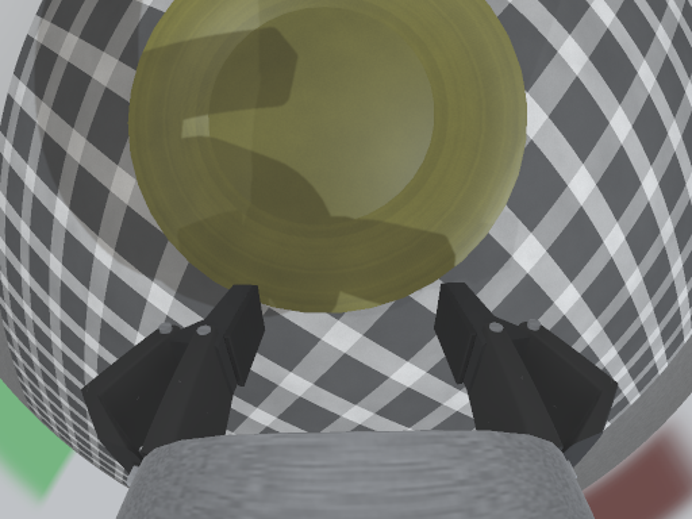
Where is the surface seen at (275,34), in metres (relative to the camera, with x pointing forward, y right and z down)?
(0.100, -0.031, -0.097)

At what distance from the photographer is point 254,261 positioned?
0.132 m

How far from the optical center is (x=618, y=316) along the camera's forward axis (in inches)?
6.14

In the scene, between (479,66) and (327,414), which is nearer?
(479,66)

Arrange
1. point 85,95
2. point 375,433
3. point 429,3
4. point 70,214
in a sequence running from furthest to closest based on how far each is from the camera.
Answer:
point 70,214
point 85,95
point 429,3
point 375,433

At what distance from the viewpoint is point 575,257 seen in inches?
5.48

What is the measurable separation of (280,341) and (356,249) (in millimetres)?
75

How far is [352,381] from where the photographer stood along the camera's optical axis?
0.577 ft

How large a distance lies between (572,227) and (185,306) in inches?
9.03

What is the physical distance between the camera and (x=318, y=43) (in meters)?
0.102

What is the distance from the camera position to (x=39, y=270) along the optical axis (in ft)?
0.510

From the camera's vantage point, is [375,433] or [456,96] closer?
[375,433]

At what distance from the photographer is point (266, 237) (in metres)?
0.132

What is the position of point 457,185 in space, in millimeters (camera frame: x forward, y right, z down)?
(117, 47, -31)

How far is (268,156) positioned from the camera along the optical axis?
0.121 m

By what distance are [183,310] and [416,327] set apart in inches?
5.44

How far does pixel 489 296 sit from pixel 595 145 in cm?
10.7

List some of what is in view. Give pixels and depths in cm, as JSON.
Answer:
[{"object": "plate", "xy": [327, 142], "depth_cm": 11.9}]
